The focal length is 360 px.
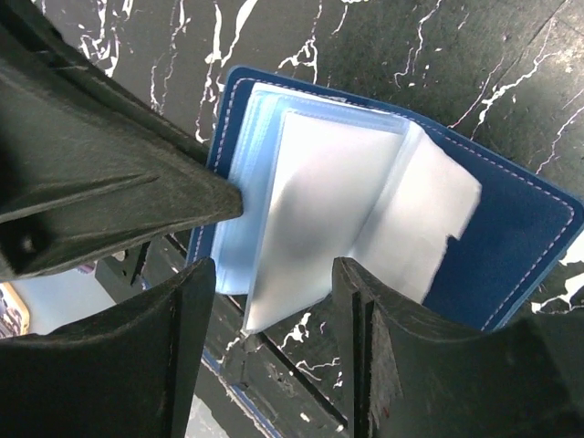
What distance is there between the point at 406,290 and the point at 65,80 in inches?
5.59

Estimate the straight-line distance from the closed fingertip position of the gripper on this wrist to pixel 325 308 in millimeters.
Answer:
84

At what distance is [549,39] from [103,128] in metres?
0.16

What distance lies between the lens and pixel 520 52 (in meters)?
0.14

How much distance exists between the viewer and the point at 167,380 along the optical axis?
0.09m

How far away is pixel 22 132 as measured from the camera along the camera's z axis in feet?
0.34

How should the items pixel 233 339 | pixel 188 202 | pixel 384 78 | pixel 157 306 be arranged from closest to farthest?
pixel 157 306 → pixel 188 202 → pixel 384 78 → pixel 233 339

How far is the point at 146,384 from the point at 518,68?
16.2 centimetres

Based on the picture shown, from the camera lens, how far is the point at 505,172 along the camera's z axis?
0.13 m

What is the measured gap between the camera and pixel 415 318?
81 millimetres

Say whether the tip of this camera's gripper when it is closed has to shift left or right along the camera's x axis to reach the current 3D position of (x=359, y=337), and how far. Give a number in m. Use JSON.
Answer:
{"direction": "right", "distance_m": 0.027}

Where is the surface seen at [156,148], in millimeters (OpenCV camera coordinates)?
(-44, -24, 117)

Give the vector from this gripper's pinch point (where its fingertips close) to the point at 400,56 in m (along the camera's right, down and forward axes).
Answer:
(0.056, -0.091, 0.009)

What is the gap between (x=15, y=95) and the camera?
9.7 centimetres

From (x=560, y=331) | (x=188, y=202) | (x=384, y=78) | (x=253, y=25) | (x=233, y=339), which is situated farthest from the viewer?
(x=233, y=339)

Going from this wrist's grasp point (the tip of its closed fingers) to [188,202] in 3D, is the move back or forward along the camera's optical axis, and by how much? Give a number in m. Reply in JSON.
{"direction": "back", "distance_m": 0.019}

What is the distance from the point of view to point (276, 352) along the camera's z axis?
0.26 meters

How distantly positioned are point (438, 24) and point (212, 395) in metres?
0.32

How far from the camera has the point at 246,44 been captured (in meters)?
0.20

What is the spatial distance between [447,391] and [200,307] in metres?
0.09

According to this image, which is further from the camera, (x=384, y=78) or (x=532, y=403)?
(x=384, y=78)

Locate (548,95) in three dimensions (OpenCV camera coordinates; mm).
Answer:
(97, -48, 134)

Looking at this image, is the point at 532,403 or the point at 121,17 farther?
the point at 121,17

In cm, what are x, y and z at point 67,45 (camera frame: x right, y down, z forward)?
(-7.5, -5.9, 11.9)

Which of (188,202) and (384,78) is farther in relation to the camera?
(384,78)

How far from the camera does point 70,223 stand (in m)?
0.12

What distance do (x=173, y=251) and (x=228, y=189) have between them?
0.18 meters
